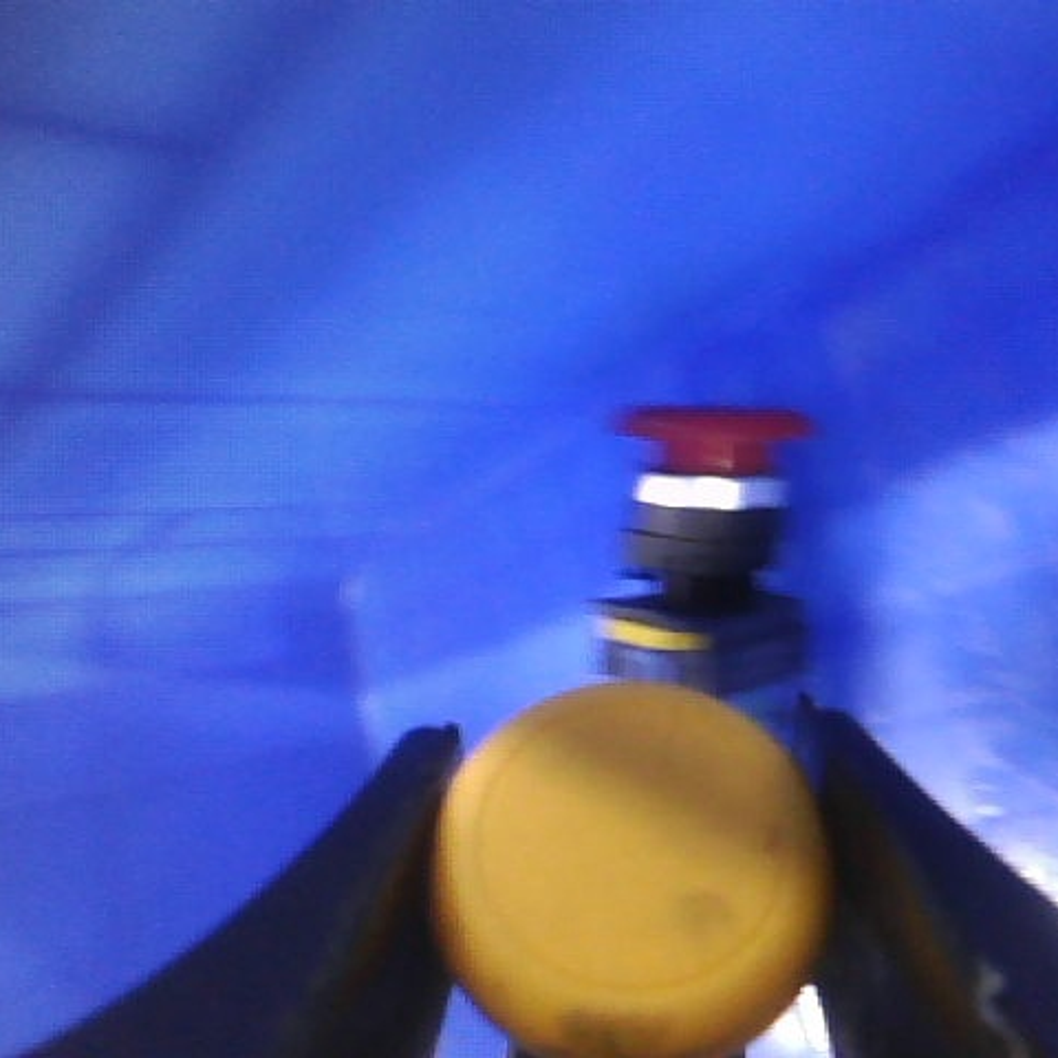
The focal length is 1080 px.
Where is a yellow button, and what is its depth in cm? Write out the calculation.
Pixel: (631, 876)
Endpoints: (437, 870), (827, 870)
Apparent size = 827 − 437 = 390 px
Actual size ≈ 3.4 cm
Depth = focal length × actual size ÷ apparent size = 1080 × 3.4 ÷ 390 = 9.4 cm
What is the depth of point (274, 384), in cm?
19.7
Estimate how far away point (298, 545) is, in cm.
30.1
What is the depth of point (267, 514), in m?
0.269
